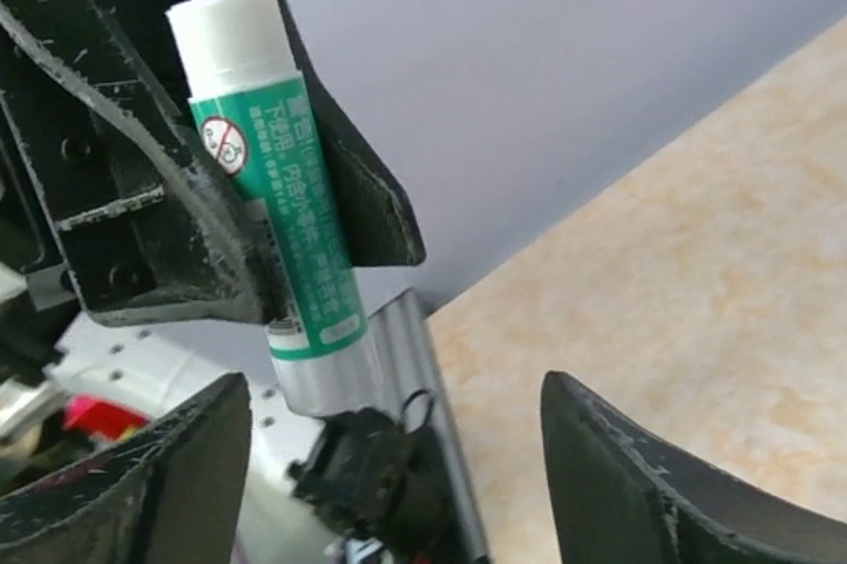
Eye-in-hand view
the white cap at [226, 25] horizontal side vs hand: Left.
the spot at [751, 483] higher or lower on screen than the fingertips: Lower.
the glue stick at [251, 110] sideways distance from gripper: 22mm to the left.
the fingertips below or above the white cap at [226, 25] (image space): Below.
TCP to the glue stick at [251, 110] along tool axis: 15mm.
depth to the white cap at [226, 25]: 112mm.
